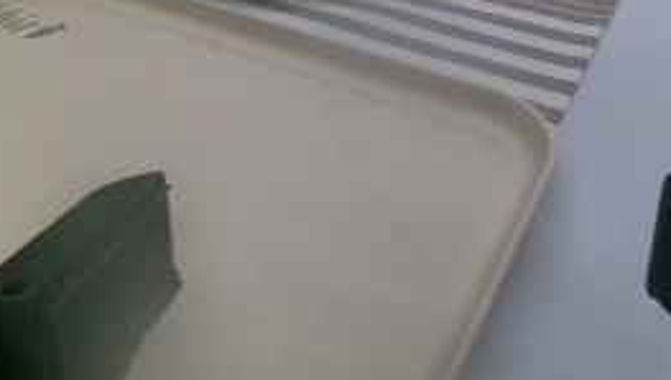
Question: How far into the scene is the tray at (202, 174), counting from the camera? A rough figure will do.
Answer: 21 cm.

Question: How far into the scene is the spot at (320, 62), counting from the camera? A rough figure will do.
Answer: 25 cm.

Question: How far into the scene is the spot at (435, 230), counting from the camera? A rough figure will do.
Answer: 18 cm.

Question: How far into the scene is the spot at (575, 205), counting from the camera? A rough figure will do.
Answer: 19 cm.

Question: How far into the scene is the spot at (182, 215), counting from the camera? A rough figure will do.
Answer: 19 cm.

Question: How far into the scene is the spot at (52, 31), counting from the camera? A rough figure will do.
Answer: 28 cm.

